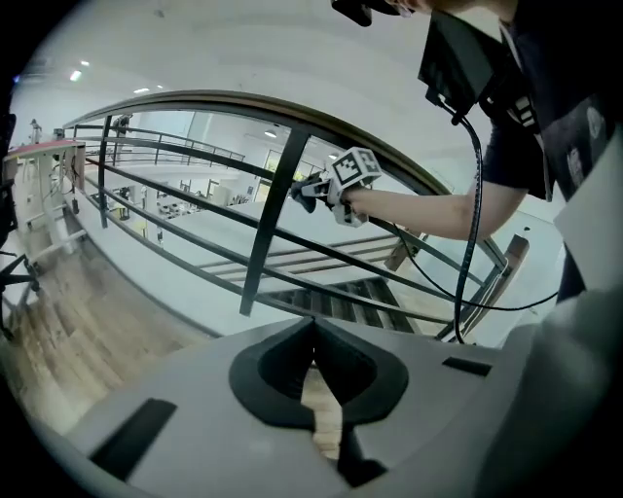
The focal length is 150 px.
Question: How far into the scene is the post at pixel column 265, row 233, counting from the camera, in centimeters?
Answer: 46.0cm.

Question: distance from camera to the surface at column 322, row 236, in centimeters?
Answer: 200.5cm.

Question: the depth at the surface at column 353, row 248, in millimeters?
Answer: 2035mm.

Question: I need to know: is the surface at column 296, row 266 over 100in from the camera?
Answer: No.

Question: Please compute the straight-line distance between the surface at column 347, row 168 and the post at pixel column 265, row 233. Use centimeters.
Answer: 31.2cm.

